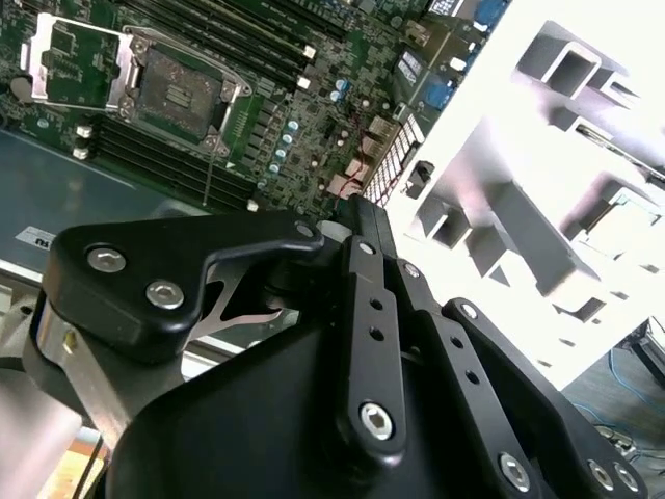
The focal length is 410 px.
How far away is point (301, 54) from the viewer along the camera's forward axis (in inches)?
12.01

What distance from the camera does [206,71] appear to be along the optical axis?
0.32 metres

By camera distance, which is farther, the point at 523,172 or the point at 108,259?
the point at 523,172

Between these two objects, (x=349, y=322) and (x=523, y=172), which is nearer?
(x=349, y=322)

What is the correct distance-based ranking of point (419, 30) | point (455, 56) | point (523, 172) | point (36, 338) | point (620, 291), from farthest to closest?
1. point (620, 291)
2. point (523, 172)
3. point (419, 30)
4. point (455, 56)
5. point (36, 338)

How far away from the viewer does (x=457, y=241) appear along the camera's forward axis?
36.0 centimetres

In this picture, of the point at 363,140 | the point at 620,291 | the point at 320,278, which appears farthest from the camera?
the point at 620,291

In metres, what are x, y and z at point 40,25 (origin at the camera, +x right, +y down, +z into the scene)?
(-0.184, -0.140, 0.258)

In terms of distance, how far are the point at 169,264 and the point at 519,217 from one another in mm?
322

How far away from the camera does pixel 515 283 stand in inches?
16.97

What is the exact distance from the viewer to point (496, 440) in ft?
0.23

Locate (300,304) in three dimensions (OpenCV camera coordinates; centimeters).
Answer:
(-0.8, 1.5, 11.2)

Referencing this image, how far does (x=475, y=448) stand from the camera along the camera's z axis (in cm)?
6.7

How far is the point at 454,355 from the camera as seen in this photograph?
8.7 centimetres

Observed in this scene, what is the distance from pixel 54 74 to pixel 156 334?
13.91 inches

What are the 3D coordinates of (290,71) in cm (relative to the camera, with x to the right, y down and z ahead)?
(-3.1, -13.4, 31.3)

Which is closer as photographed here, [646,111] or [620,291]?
[646,111]

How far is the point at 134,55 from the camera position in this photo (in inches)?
12.14

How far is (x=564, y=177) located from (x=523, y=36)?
0.24m

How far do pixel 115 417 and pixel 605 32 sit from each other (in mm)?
386

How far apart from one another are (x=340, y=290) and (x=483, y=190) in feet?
1.04

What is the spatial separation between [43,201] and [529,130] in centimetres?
38.9

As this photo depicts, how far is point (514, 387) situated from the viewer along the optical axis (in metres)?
0.10
